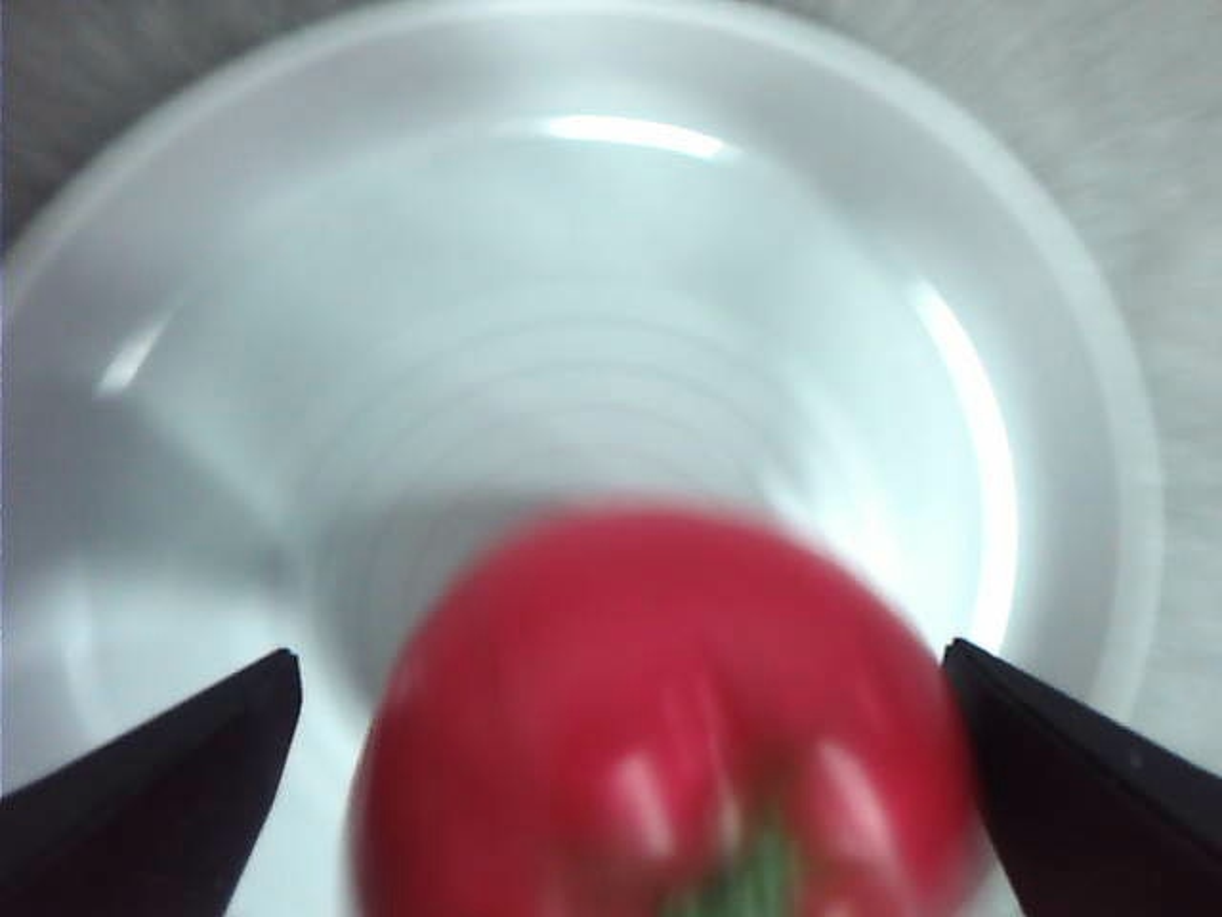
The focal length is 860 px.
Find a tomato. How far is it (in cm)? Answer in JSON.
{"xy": [669, 726], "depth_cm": 10.3}
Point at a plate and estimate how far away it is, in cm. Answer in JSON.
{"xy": [575, 287], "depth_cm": 13.4}
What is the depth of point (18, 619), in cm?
13.0
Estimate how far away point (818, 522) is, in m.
0.154
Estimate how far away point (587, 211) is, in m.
0.131
